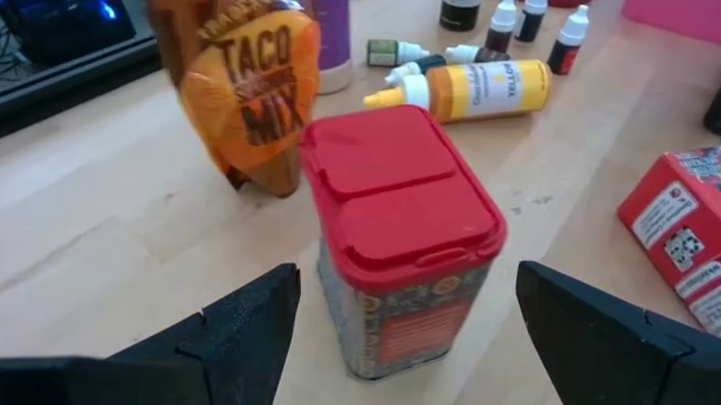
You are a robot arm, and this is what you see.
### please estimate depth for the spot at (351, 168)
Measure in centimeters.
around 10.3 cm

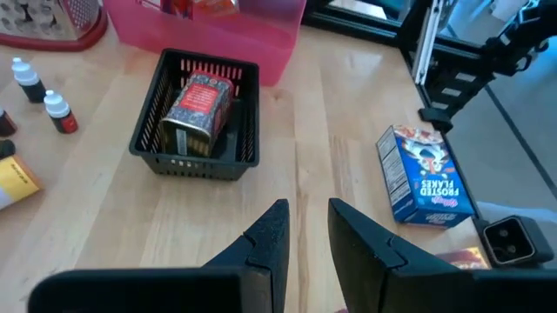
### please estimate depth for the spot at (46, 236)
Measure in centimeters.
around 22.9 cm

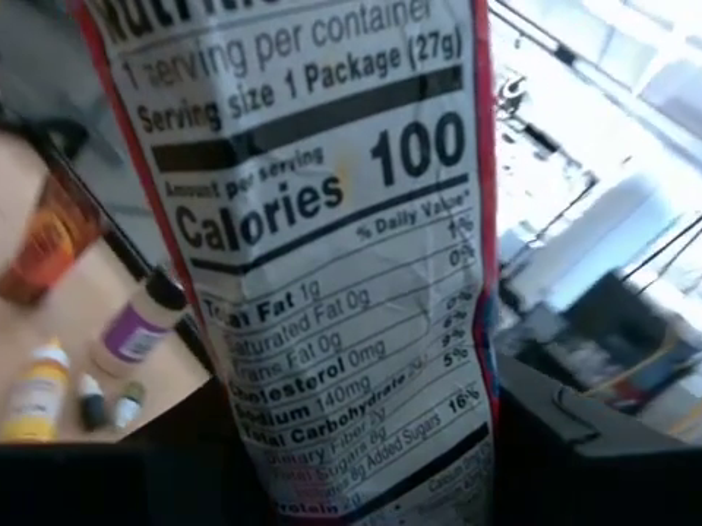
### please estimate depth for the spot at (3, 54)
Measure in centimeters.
around 281.1 cm

